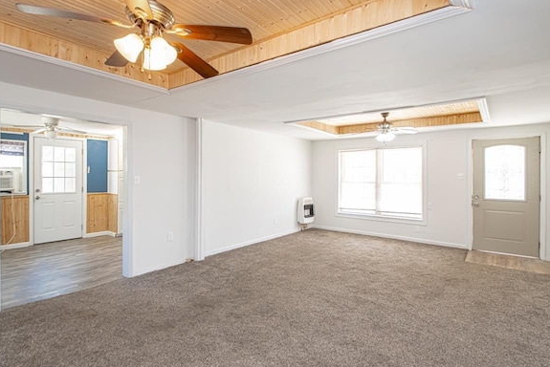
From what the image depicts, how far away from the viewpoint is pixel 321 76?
9.13 ft

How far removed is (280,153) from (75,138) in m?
4.43

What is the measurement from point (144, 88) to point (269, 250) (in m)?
3.49

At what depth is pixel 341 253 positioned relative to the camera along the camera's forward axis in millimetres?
5377

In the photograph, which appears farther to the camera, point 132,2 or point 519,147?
point 519,147

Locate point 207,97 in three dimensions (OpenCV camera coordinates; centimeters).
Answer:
(-79, -101, 350)

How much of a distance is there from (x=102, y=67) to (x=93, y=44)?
23 centimetres

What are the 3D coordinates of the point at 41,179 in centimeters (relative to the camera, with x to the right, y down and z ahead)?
(-460, -9, 585)

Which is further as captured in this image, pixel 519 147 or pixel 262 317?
pixel 519 147

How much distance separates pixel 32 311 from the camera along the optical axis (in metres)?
3.00

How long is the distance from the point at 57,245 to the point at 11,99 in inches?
147

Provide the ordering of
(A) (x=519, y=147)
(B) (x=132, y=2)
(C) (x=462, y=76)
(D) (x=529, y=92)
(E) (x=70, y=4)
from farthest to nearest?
(A) (x=519, y=147) → (D) (x=529, y=92) → (C) (x=462, y=76) → (E) (x=70, y=4) → (B) (x=132, y=2)

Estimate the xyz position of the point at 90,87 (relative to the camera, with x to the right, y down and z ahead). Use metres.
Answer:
(-1.94, -1.01, 3.12)

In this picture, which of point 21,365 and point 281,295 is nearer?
point 21,365

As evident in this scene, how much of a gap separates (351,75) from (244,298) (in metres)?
2.56

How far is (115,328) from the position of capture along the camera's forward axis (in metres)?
2.70

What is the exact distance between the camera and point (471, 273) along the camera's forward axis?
438 cm

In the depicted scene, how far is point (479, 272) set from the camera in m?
4.42

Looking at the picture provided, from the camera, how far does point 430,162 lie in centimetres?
626

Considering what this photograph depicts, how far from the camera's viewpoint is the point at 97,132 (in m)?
6.35

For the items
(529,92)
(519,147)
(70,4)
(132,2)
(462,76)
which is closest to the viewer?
(132,2)

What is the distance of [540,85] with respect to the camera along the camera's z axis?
3084 millimetres

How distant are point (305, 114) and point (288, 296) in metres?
2.54
